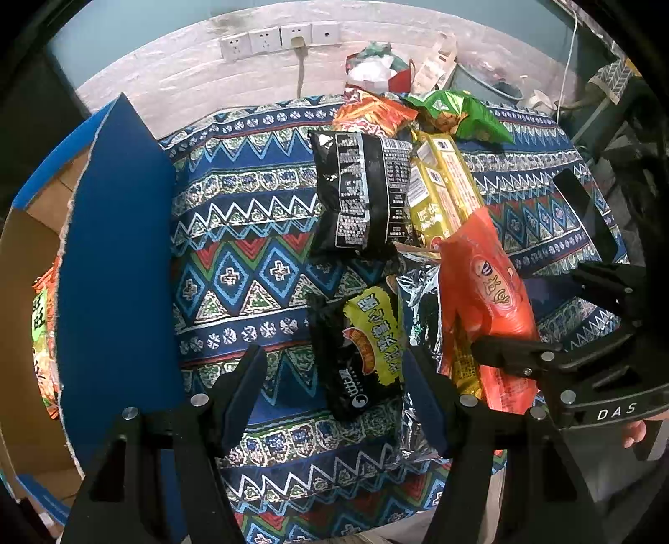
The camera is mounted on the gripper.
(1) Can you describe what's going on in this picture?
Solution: Black robot grippers reach over a table with a patterned blue cloth and a pile of colourful snack packets, with an open blue box on the left.
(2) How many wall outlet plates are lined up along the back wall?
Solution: There are four outlet plates.
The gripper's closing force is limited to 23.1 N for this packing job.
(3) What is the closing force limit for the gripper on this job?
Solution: The closing force limit is 23.1 N.
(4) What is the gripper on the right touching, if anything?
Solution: A shiny orange-red packet
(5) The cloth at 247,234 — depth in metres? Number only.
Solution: 0.189
